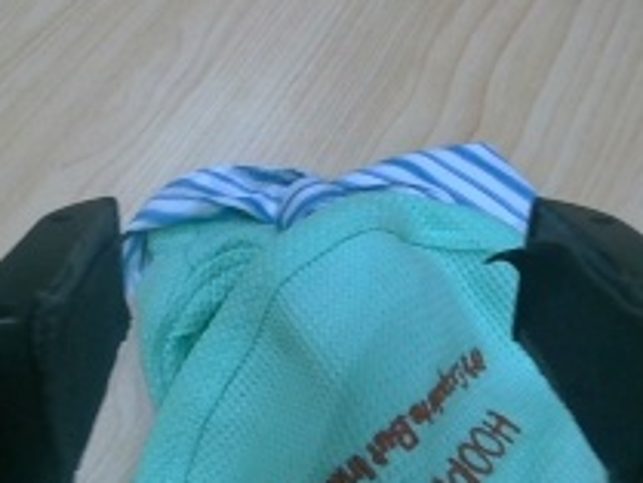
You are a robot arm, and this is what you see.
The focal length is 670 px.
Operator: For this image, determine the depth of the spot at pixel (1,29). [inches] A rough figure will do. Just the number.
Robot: 11
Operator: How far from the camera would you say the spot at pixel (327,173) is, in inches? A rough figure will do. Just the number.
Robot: 10
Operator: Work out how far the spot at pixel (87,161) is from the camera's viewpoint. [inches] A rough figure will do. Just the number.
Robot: 10
